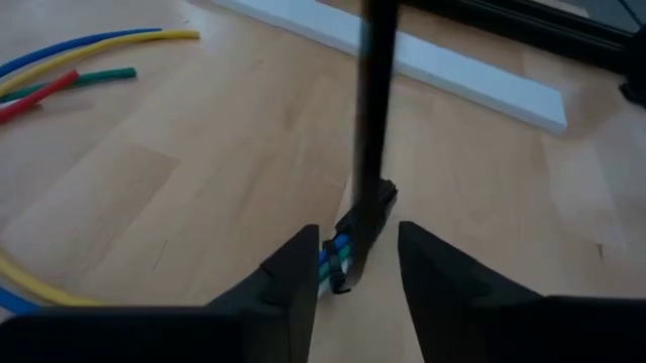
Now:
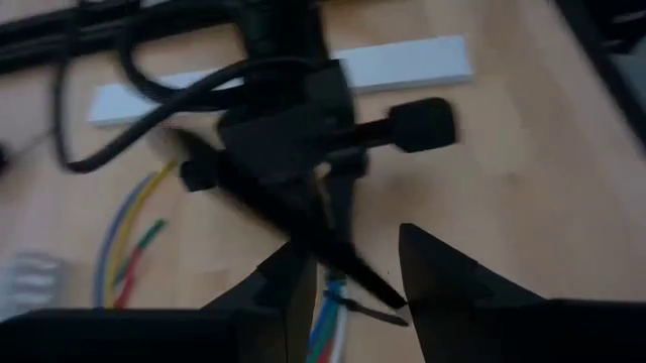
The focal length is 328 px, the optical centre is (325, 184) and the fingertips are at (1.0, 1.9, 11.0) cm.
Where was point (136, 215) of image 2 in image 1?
[103, 52]
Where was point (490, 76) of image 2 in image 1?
[589, 143]
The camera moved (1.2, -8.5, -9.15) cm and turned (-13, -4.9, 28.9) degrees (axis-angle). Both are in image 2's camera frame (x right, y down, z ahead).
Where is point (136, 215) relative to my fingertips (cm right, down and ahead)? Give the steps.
Same point in image 1: (103, 52)
Lens distortion: small
With the camera's turn undone = (103, 52) rotated by (13, 4.9, -28.9) degrees = (72, 97)
Shift in y = 97 - 215 = -118 px
Pixels from centre = 97 - 184 = -87 px
Depth = (focal length * move down - pixels from centre * move ahead) / shift = (328 * (-8.5) - (-87) * (-9.15)) / (-118) = (-2788 - 796.05) / (-118) = -3584.05 / (-118) = 30.4 cm
Right of the camera ~ -17.7 cm
Down from the camera ~ 2.9 cm
Offset = (right, down, depth) - fingertips = (-17.7, 2.9, 30.4) - (1.0, 1.9, 11.0) = (-18.7, 1.0, 19.4) cm
Would the fingertips close on that exact spot? no
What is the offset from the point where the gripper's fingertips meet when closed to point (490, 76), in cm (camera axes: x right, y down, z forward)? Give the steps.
Same point in image 1: (589, 143)
Lens distortion: small
With the camera's turn undone = (589, 143) rotated by (13, 4.9, -28.9) degrees = (586, -98)
Shift in y = -98 - 76 = -174 px
Pixels from centre = -98 - 184 = -282 px
Depth = (focal length * move down - pixels from centre * move ahead) / shift = (328 * (-8.5) - (-282) * (-9.15)) / (-174) = (-2788 - 2580.3) / (-174) = -5368.3 / (-174) = 30.9 cm
Right of the camera ~ 15.7 cm
Down from the camera ~ -10.3 cm
Offset = (right, down, depth) - fingertips = (15.7, -10.3, 30.9) - (1.0, 1.9, 11.0) = (14.7, -12.2, 19.9) cm
Would the fingertips close on that exact spot? no
